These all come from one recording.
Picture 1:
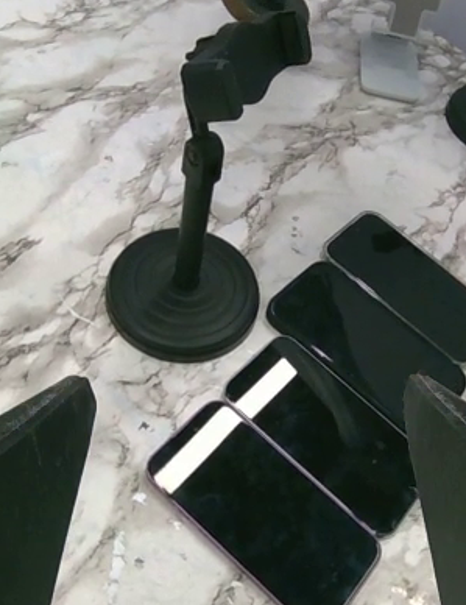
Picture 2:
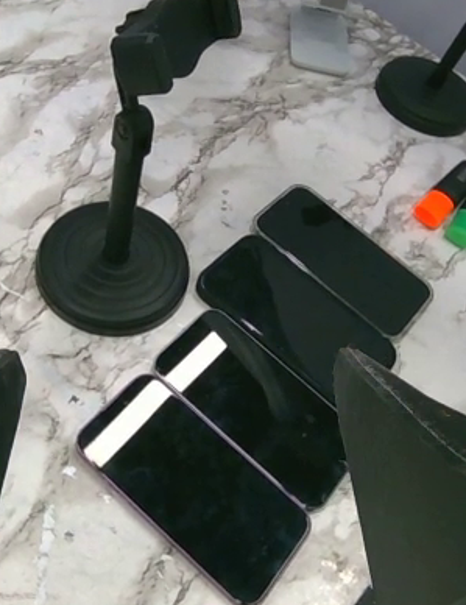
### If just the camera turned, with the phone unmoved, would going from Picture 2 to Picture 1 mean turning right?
No.

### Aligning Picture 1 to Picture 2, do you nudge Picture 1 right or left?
Left.

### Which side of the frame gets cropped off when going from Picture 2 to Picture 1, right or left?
Right.

